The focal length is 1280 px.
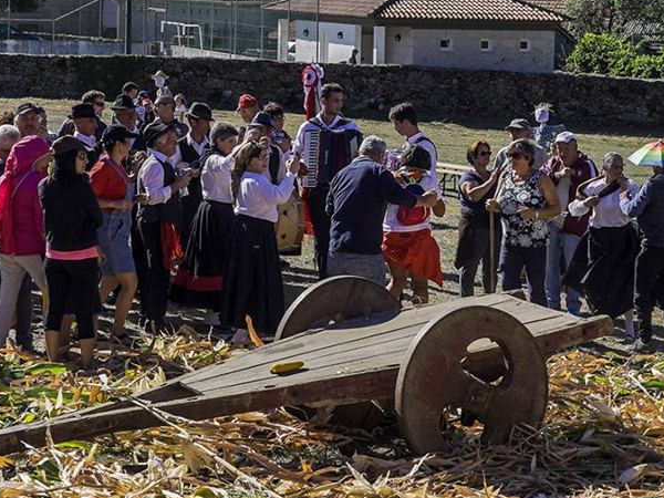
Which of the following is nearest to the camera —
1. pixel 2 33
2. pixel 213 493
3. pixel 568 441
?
pixel 213 493

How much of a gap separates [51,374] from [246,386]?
8.04 ft

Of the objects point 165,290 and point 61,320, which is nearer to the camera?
point 61,320

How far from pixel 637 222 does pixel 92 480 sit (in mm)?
6454

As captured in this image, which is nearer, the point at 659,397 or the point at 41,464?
the point at 41,464

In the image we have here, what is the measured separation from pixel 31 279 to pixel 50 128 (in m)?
17.1

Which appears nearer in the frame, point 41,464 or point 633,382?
point 41,464

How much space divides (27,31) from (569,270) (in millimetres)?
38708

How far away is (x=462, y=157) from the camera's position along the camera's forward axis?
2617 centimetres

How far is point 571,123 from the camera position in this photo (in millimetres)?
36013

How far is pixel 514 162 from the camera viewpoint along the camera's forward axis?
10448mm

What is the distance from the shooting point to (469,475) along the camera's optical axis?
6.55 metres

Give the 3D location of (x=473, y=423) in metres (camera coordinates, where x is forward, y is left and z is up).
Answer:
(7.52, -0.83, -1.03)

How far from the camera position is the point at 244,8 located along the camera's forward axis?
42023mm

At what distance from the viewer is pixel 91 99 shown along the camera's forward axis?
13.1 m

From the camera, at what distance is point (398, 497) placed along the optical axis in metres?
6.15

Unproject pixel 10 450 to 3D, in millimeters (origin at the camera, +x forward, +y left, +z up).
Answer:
(6061, 1541, -968)

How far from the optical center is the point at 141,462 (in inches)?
264

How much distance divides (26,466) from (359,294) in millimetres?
2350

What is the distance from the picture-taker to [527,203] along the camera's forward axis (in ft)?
34.1

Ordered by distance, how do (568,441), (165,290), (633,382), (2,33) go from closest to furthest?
(568,441)
(633,382)
(165,290)
(2,33)

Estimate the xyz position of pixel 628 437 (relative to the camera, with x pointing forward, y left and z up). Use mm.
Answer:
(7220, -1671, -1065)

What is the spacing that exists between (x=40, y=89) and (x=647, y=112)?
17065 mm
